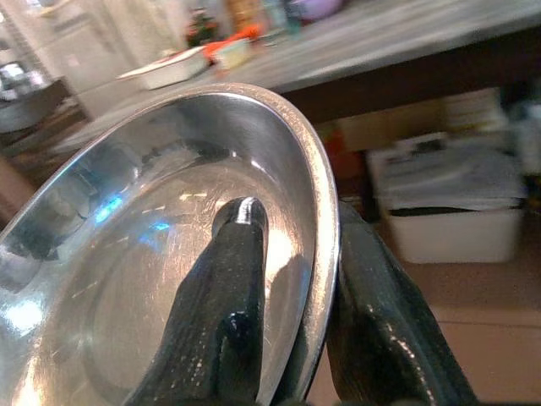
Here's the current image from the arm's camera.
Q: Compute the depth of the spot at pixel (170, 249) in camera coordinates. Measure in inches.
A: Roughly 6.1 inches.
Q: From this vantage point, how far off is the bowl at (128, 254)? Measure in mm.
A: About 167 millimetres.
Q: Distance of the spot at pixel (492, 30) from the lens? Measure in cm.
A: 42.9 centimetres.
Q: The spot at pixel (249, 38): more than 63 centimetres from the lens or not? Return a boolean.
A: true
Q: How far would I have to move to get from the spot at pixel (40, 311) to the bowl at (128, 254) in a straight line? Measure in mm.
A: Around 48 millimetres.
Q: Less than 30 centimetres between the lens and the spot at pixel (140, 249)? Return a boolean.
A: true
